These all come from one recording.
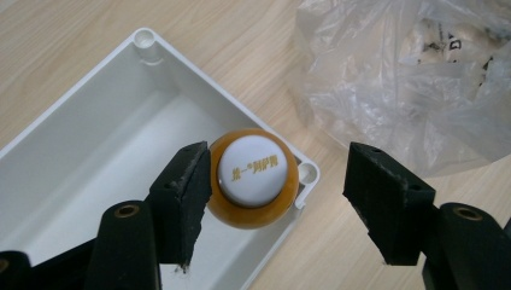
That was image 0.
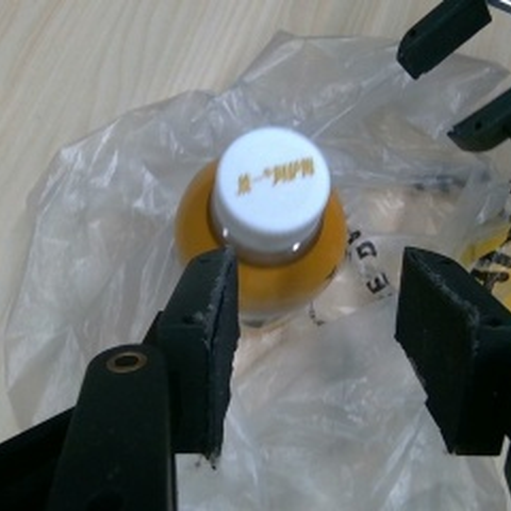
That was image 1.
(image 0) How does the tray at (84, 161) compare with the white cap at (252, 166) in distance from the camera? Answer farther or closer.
farther
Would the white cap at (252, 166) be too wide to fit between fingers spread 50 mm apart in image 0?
no
